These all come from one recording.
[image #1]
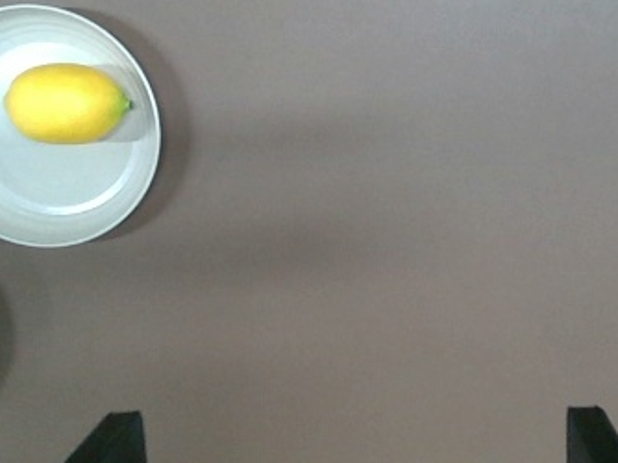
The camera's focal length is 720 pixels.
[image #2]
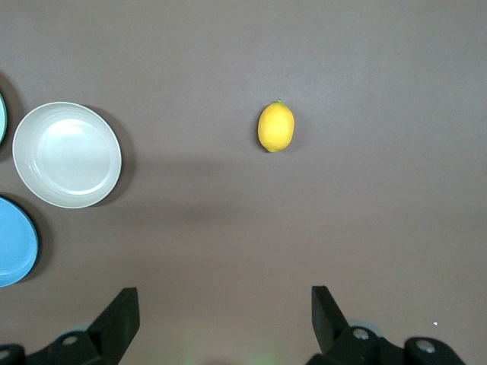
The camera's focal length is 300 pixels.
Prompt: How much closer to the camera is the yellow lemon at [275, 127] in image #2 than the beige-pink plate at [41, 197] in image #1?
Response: 4.3 in

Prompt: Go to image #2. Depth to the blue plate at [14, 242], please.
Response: approx. 23.3 in

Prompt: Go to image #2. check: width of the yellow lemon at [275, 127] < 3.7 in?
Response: yes

